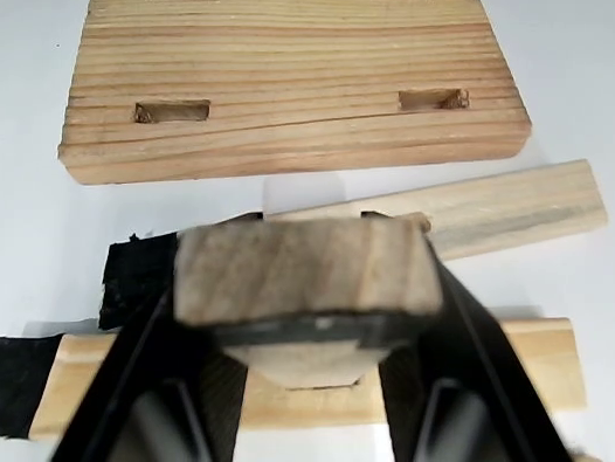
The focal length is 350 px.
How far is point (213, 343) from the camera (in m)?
0.061
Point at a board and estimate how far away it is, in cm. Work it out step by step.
Location: (219, 70)
Endpoints: (72, 78), (499, 51)
Size in the image = √((499 − 72)² + (78 − 51)²) = 428 px
Real size ≈ 22.1 cm
Depth = focal length × real size ÷ size in the image = 350 × 22.1 ÷ 428 = 18.1 cm
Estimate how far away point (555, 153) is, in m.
0.193
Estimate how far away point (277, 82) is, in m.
0.180
